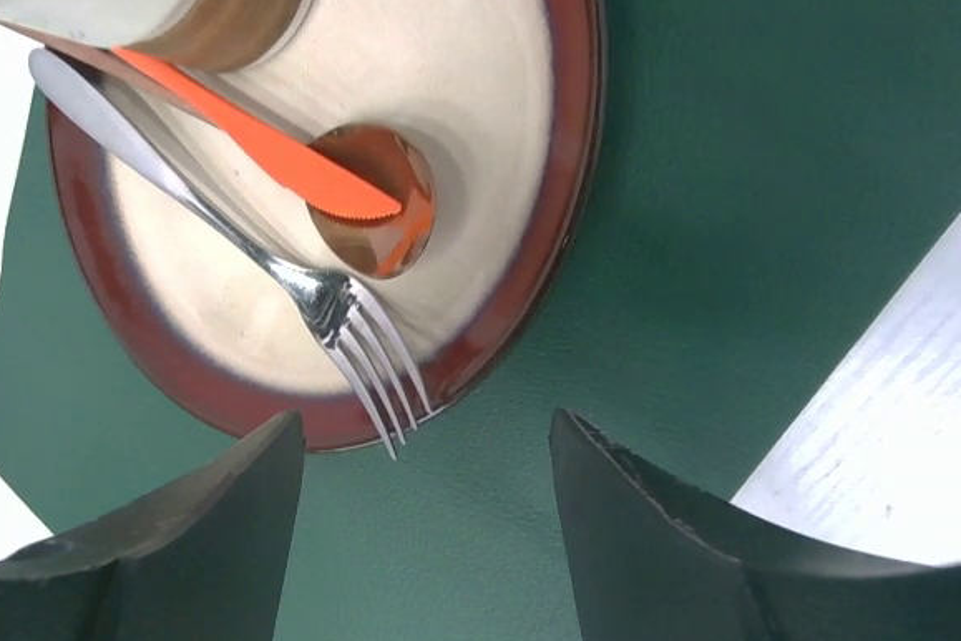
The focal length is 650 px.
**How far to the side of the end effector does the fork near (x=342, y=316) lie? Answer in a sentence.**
Laterally, the fork near (x=342, y=316) lies away from the gripper tips by 2.5 centimetres left.

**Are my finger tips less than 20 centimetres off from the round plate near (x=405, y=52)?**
Yes.

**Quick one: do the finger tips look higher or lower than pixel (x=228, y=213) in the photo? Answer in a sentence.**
In the photo, the finger tips appear lower than pixel (x=228, y=213).

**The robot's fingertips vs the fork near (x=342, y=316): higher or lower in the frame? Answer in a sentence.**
The robot's fingertips are lower in the frame.

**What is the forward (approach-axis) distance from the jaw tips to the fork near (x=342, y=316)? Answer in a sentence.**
Ignoring sideways offset, the fork near (x=342, y=316) is ahead of the fingertips along the gripper's pointing direction by 4.9 centimetres.

